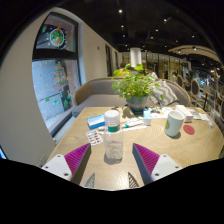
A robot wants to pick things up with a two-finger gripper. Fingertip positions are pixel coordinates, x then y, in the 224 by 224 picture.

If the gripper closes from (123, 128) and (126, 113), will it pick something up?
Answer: No

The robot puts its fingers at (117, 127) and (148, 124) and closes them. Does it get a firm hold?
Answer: No

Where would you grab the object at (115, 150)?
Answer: [[97, 125], [127, 123]]

